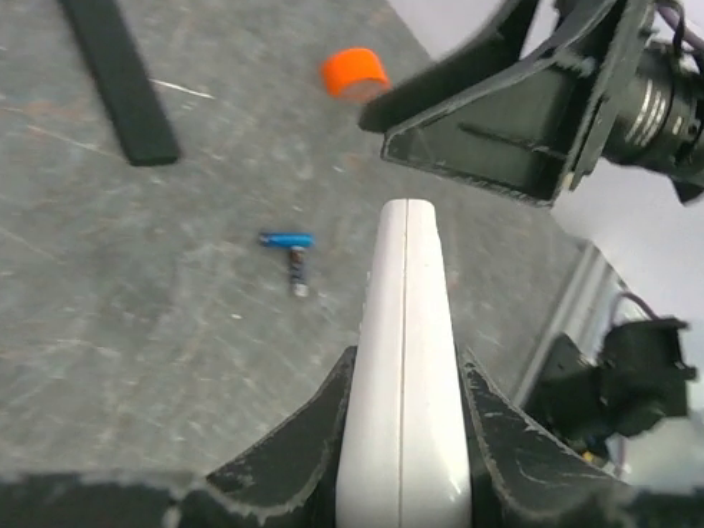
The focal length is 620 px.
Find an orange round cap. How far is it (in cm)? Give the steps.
Position in the image: (353, 72)
Opposite edges: (326, 89), (382, 61)
Span in pixels = sqrt((382 - 326)**2 + (89 - 61)**2) = 63 px
Physical span ~ 6.2 cm
Distance = focal length * physical span / span in pixels = 620 * 6.2 / 63 = 61.0 cm
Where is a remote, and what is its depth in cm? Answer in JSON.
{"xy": [407, 271], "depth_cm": 13.6}
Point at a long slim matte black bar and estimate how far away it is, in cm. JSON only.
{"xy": [118, 66], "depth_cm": 43.2}
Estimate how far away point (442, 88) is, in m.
0.321
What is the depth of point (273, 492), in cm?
6.9
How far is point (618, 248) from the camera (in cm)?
82.9
